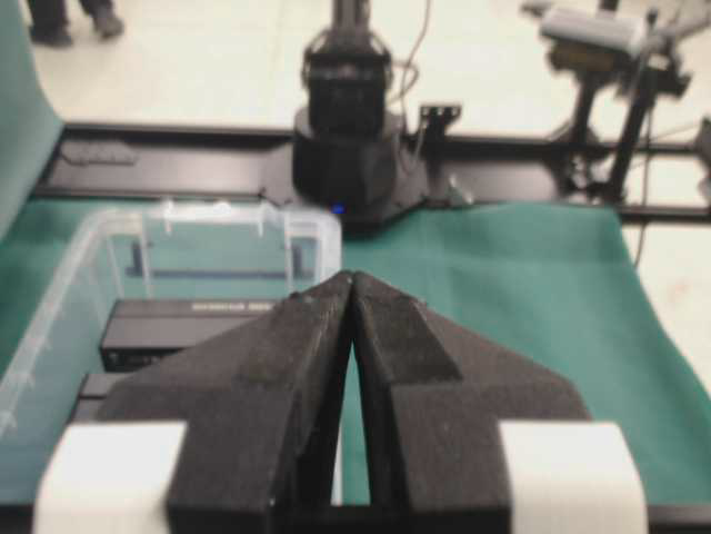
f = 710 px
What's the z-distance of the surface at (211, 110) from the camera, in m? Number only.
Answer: 1.7
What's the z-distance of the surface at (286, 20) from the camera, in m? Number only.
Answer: 2.2
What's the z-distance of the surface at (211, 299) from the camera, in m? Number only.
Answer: 0.5
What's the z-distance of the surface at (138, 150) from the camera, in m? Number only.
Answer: 0.8
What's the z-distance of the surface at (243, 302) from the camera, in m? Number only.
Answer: 0.5
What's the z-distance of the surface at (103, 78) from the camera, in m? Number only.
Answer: 1.8
